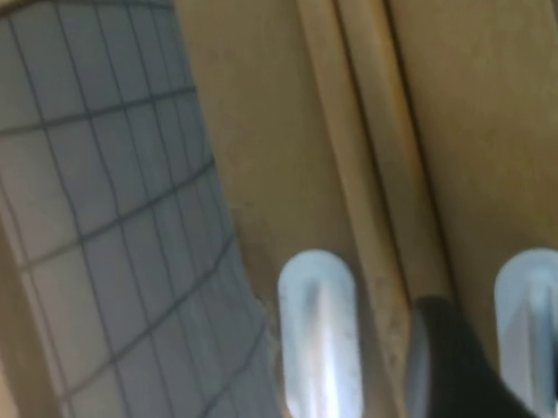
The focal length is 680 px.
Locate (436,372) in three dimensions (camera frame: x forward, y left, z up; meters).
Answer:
(0.088, -0.020, -0.021)

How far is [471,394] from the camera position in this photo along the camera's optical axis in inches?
3.26

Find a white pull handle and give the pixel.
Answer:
(539,281)

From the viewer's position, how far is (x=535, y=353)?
4.70 inches

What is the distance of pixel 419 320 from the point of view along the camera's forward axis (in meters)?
0.108

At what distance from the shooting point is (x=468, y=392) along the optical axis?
0.083 metres

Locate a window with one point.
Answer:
(92, 224)

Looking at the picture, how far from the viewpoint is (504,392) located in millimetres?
84

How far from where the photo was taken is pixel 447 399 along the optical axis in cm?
8.2

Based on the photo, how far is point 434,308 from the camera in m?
0.110

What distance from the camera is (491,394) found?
0.083 m

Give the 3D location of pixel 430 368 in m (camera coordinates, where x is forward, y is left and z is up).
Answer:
(0.090, -0.020, -0.021)
